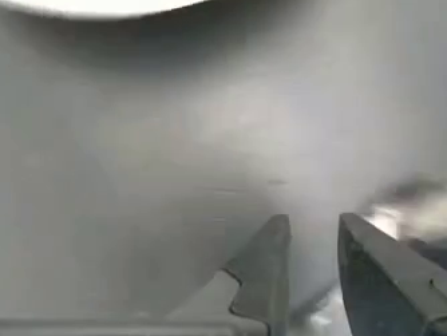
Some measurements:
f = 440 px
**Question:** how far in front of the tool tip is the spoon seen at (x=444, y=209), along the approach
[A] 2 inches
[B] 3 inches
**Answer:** [B] 3 inches

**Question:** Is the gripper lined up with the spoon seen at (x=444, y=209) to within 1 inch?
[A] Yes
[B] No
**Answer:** [B] No

